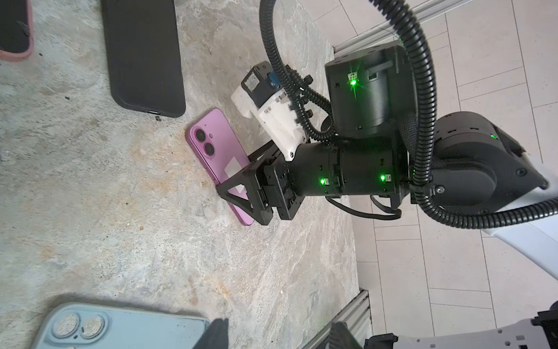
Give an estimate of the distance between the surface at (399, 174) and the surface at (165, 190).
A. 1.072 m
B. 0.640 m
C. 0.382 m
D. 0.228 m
D. 0.228 m
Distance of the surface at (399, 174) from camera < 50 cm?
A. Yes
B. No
A. Yes
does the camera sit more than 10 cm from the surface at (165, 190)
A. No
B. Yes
B. Yes
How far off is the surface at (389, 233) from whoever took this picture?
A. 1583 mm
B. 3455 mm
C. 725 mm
C. 725 mm
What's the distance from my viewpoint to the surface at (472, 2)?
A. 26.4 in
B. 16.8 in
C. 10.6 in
A. 26.4 in
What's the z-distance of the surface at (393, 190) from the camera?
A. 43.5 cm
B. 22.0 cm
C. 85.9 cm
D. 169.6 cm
B. 22.0 cm
